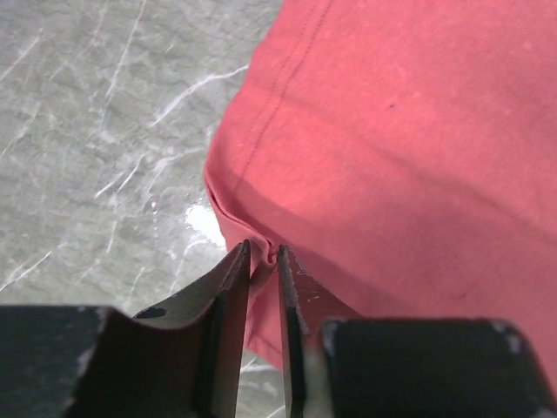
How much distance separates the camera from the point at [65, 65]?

roughly 20.1 cm

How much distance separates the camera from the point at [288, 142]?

roughly 17.3 cm

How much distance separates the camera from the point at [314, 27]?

roughly 16.7 cm

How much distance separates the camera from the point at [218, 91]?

roughly 18.0 cm

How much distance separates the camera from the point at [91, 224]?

roughly 20.4 cm

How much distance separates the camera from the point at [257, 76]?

roughly 17.5 cm

